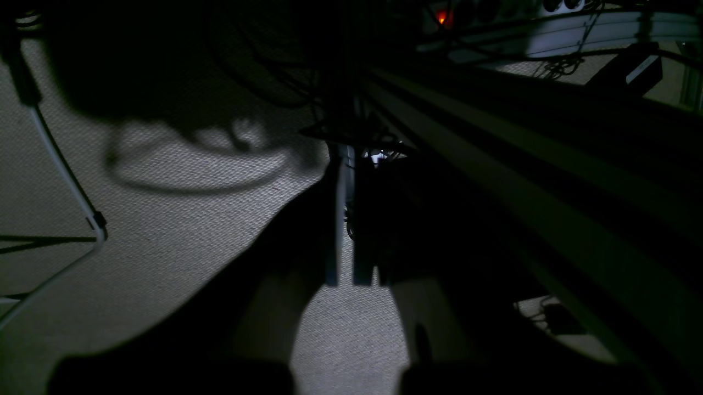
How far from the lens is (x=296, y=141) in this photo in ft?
2.028

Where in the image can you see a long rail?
(550, 164)
